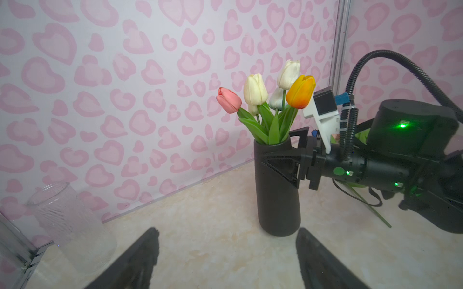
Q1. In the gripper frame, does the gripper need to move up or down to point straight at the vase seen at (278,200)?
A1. Down.

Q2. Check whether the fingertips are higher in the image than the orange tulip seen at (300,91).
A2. No.

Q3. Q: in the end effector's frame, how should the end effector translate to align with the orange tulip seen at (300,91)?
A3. Right by 10.7 centimeters, then up by 4.8 centimeters.

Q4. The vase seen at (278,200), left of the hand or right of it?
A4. Right.

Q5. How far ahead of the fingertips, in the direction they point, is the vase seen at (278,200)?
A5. About 17.8 centimeters.

